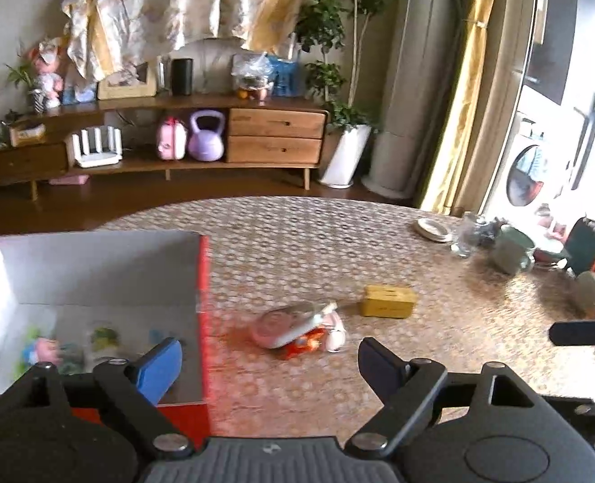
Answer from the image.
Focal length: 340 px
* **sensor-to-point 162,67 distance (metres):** 1.5
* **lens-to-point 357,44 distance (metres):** 1.6
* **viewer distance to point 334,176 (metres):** 1.9
